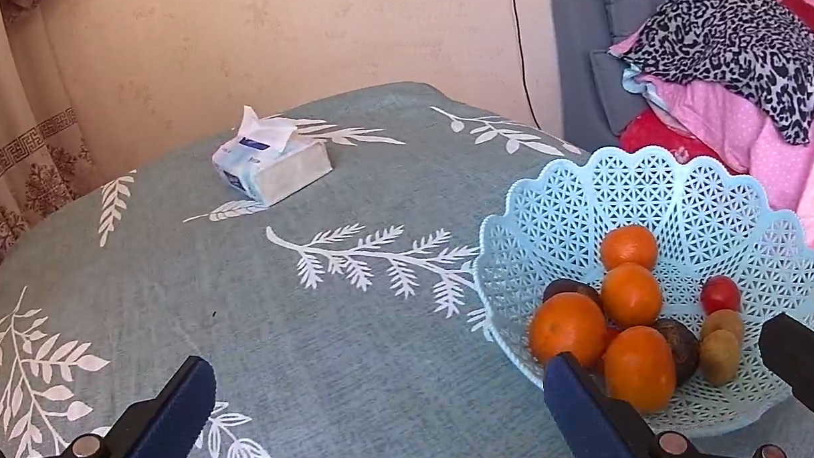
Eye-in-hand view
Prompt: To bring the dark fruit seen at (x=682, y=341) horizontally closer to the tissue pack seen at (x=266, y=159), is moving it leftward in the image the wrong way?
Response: No

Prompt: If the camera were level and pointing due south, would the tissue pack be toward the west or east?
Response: East

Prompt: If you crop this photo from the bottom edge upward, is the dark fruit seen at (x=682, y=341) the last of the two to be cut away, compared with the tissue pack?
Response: No

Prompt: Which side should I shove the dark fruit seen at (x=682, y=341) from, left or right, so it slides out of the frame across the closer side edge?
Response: Left

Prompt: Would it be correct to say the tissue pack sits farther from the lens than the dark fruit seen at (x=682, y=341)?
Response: Yes

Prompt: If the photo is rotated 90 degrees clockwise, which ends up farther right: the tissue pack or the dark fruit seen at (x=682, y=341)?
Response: The tissue pack

